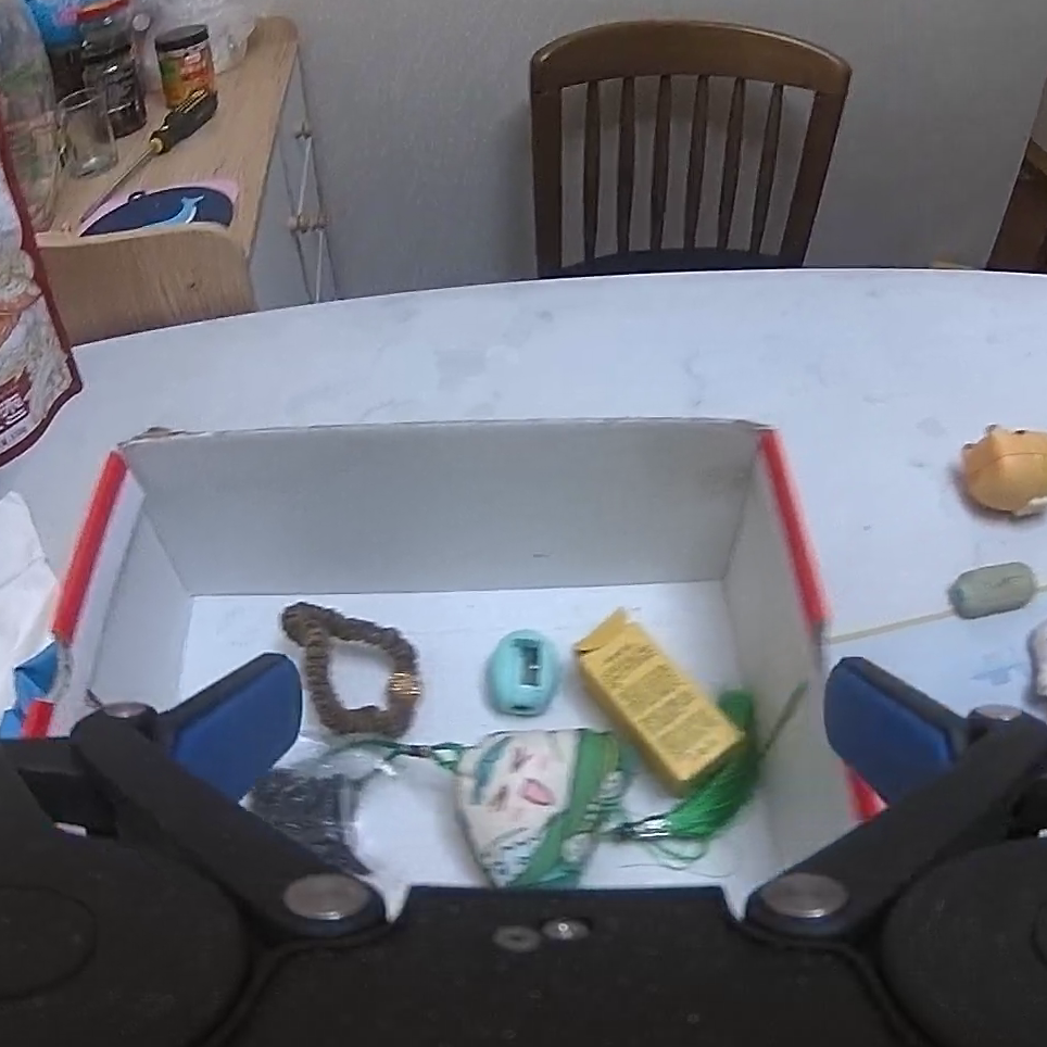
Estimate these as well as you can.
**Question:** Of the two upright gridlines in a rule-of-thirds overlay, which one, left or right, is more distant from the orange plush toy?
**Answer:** Left

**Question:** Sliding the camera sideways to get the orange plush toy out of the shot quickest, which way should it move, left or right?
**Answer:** Left

